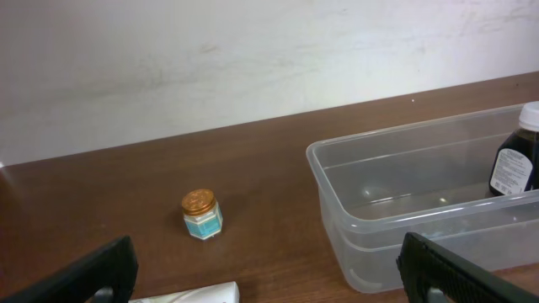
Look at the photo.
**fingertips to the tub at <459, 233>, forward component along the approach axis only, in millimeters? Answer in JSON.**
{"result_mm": 89}

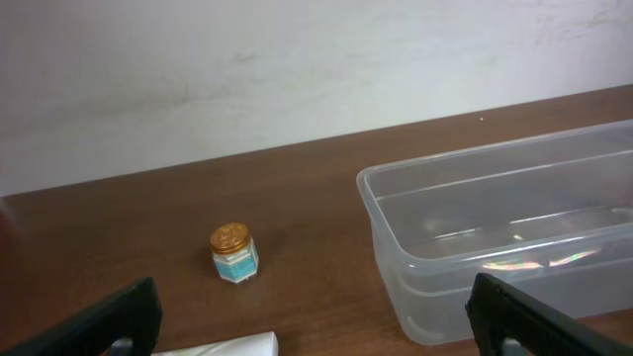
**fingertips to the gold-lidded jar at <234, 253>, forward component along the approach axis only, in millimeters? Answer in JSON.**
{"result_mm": 179}

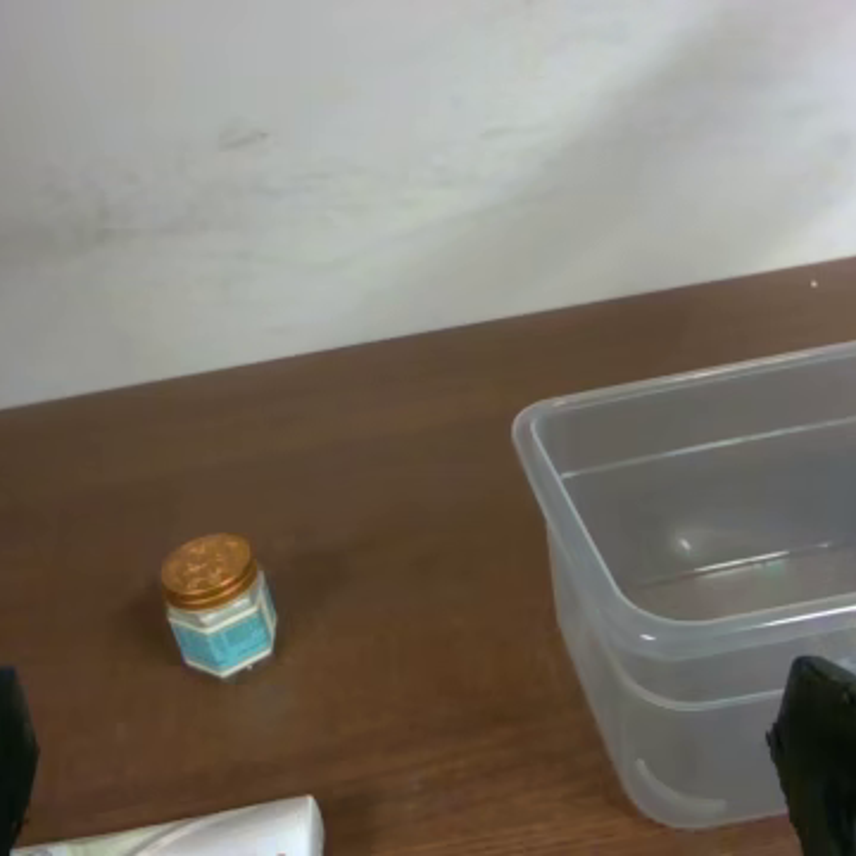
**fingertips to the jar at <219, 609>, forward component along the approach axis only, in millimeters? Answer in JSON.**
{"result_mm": 179}

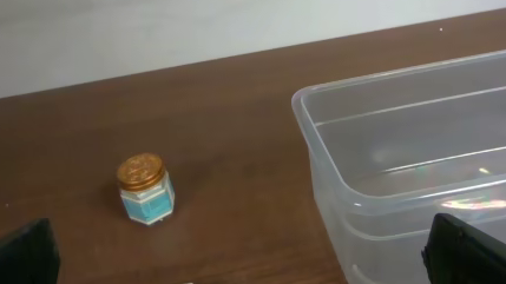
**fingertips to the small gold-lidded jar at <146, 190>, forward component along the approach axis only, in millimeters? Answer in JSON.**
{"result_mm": 179}

